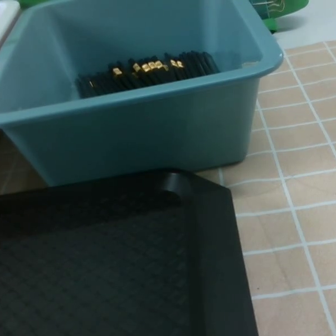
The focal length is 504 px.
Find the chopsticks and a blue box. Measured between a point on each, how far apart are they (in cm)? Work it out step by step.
Chopsticks: pixel (146, 73), depth ≈ 58.0 cm
Blue box: pixel (129, 129), depth ≈ 38.3 cm
Offset in the image plane ≈ 9.6 cm
Depth offset = 58.0 - 38.3 = 19.7 cm
Straight-line distance = sqrt(offset in the image plane^2 + depth offset^2) = sqrt(9.6^2 + 19.7^2) = 21.9 cm
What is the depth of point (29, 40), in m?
0.52
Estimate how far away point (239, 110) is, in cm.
38.9
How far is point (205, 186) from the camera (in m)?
0.37
